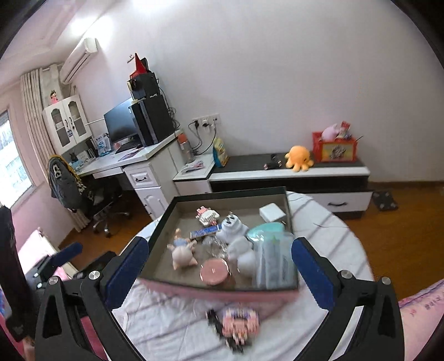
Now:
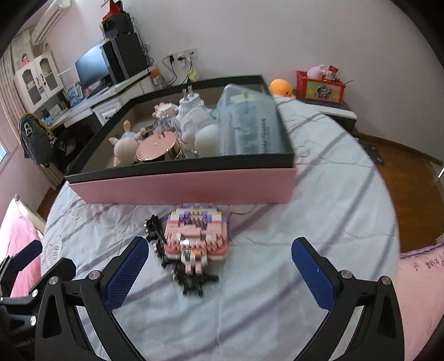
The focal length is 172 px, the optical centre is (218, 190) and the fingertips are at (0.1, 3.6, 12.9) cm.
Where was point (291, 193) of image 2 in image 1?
[296, 299]
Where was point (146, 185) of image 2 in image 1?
[205, 293]
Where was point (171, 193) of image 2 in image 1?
[223, 298]
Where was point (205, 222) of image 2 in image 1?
[246, 316]
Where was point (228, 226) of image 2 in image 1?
[258, 316]
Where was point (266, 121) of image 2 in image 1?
[285, 257]
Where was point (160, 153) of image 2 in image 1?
[218, 280]
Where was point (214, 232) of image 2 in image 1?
[252, 322]
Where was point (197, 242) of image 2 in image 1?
[242, 328]
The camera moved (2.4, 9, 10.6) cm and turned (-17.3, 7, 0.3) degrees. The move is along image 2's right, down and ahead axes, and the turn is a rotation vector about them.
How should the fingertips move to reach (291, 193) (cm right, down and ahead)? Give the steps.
Same point in image 1: (296, 299)
Lens distortion: too large to triangulate
Depth by eye ≈ 14.4 cm
Right of the camera ≈ 6.5 cm
Down from the camera ≈ 0.3 cm
From the fingertips = (right, down, depth) - fingertips = (6.5, 0.3, 14.4) - (0.1, 3.6, 12.9) = (6.4, -3.3, 1.5) cm
Between the fingers? no
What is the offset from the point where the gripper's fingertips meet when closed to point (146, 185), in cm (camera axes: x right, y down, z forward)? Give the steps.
Same point in image 1: (205, 293)
Lens distortion: too large to triangulate
Depth by eye ≈ 15.5 cm
Right of the camera ≈ -7.0 cm
Down from the camera ≈ -0.4 cm
From the fingertips = (right, down, depth) - fingertips = (-7.0, -0.4, 15.5) - (0.1, 3.6, 12.9) = (-7.1, -4.0, 2.6) cm
Between the fingers? no
